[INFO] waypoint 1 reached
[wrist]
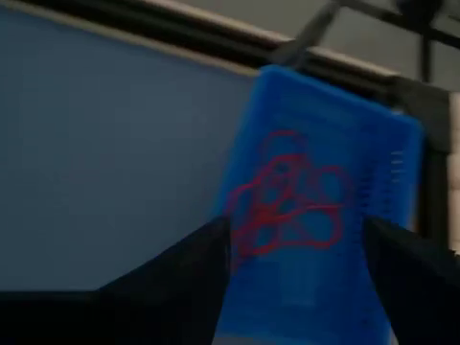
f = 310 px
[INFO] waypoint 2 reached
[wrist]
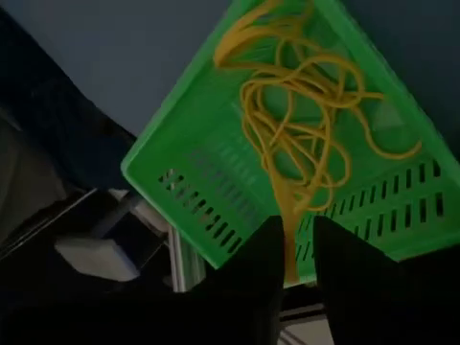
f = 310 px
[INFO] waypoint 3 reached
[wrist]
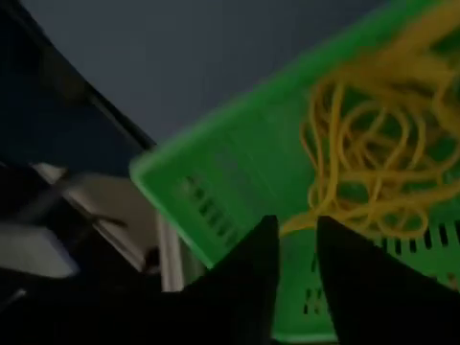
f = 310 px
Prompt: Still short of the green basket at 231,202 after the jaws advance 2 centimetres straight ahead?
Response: Yes.

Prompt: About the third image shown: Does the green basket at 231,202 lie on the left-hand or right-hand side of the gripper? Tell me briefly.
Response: I'm going with left.

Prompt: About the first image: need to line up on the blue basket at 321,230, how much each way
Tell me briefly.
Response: Jog 2.7 centimetres right and 6.6 centimetres down.

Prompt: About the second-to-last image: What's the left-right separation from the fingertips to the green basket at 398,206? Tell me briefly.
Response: It comes to 4.9 centimetres right.

